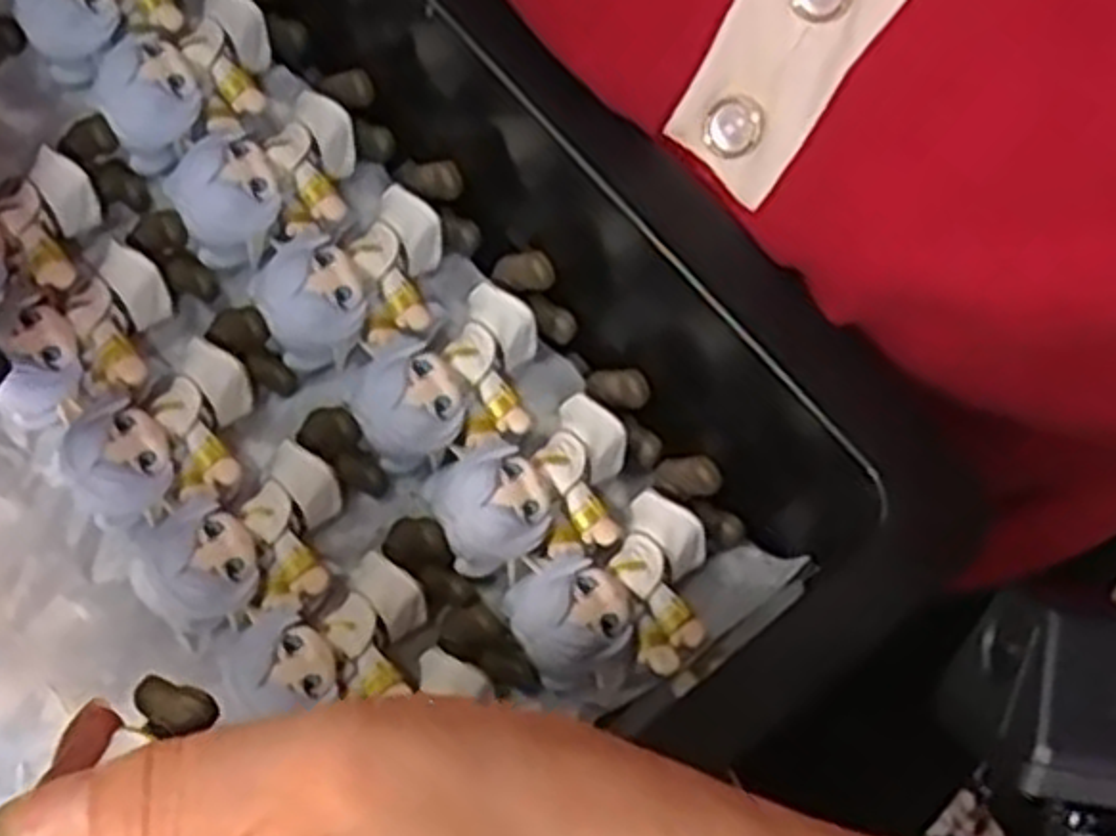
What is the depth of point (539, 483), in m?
0.279
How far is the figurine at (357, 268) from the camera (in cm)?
30.6
